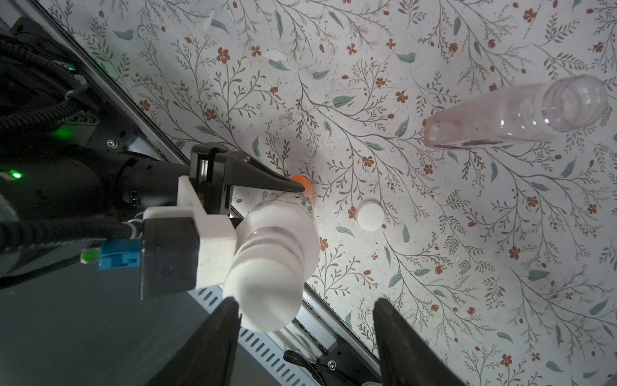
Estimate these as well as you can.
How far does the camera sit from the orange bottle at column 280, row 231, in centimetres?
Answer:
12.8
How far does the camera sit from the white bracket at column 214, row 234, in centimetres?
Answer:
11.9
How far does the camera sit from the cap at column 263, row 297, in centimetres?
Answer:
10.2
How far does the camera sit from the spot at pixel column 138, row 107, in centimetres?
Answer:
30.6
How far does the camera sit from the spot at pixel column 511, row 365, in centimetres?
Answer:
33.9
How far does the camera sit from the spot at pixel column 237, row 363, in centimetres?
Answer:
33.9
